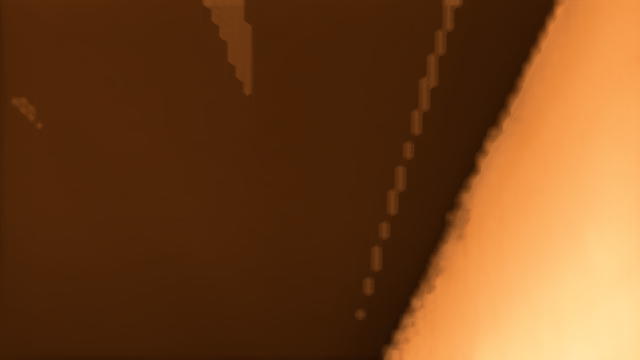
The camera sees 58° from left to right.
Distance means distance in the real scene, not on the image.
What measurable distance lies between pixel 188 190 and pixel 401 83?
0.302 feet

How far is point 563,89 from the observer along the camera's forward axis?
0.440 ft

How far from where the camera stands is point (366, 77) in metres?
0.159

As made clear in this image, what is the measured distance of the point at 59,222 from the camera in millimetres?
233

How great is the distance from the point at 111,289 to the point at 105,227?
0.232 ft

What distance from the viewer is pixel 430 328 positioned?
0.261 m

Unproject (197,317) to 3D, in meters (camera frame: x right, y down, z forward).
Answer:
(-0.070, 0.079, 0.329)

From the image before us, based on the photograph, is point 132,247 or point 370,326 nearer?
point 132,247

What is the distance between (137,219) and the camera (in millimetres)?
230

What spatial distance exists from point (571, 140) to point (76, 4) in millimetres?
120

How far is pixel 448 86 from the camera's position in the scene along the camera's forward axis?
16.2 centimetres

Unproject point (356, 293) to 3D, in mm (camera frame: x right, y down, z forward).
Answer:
(19, 58, 296)

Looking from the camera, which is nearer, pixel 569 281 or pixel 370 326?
pixel 569 281

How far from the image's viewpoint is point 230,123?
177 millimetres

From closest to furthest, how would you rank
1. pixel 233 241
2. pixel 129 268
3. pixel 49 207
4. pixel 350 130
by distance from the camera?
1. pixel 350 130
2. pixel 49 207
3. pixel 233 241
4. pixel 129 268

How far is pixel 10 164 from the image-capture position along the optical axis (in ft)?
0.648

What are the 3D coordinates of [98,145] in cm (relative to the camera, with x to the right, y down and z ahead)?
(-7.2, -1.1, 18.8)

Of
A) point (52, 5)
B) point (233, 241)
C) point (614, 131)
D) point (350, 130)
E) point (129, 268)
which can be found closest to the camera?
point (614, 131)

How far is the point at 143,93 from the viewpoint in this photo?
16.6 centimetres

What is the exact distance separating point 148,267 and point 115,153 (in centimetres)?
9.4

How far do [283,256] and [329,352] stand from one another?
0.154m

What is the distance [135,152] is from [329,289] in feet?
0.448

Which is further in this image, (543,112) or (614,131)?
(543,112)
